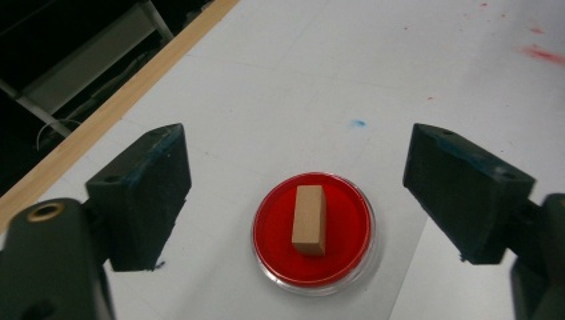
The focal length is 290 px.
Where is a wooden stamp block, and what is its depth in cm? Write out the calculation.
Position in the image: (311, 219)
Edge pixels: (307, 253), (311, 185)
Apparent span = √((311 − 307)² + (253 − 185)²) = 68 px
Physical span ≈ 3.8 cm
Depth = focal length × physical span ÷ apparent span = 290 × 3.8 ÷ 68 = 16.2 cm
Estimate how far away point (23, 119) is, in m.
1.26
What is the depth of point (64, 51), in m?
1.35
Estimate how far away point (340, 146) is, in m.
0.23
